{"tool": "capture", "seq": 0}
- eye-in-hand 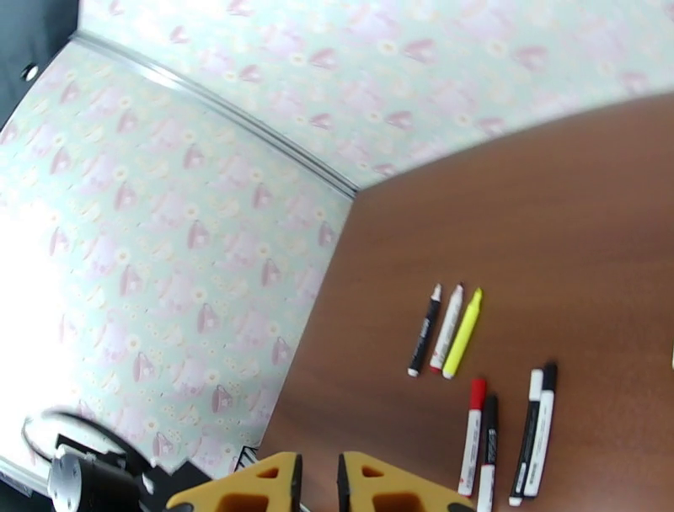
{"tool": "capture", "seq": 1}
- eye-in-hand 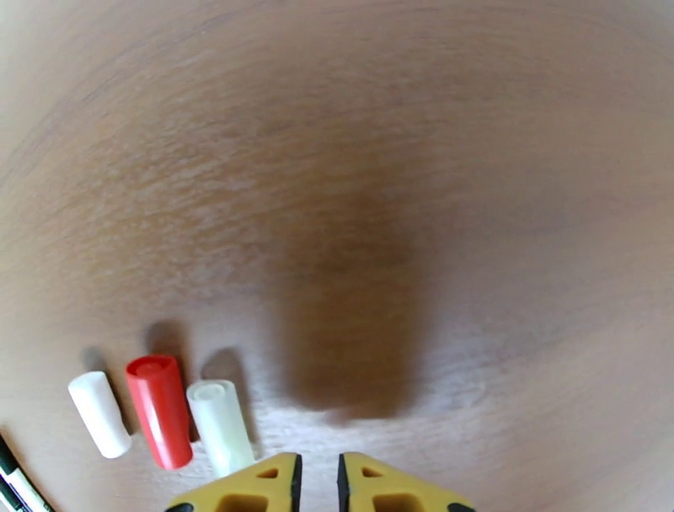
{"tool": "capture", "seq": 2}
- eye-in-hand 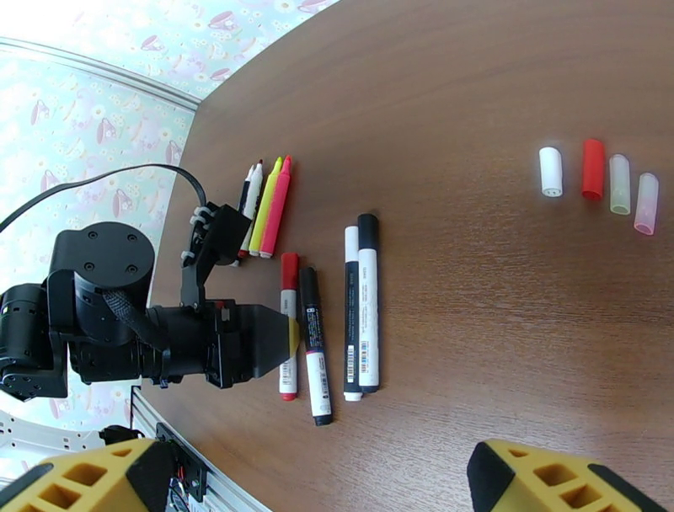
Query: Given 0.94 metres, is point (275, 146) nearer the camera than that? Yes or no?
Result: Yes
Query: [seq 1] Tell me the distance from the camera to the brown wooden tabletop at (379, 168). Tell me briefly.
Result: 0.090 metres or so.
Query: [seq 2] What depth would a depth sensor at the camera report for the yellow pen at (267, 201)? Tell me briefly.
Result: The depth is 0.401 metres.
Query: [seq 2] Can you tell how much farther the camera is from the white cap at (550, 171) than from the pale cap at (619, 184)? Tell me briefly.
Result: 0.035 metres.
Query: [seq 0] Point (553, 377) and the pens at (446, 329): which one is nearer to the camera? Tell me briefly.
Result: It's point (553, 377).
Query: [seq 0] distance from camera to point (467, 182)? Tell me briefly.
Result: 0.567 metres or so.
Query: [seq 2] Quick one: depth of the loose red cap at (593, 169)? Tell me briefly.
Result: It's about 0.163 metres away.
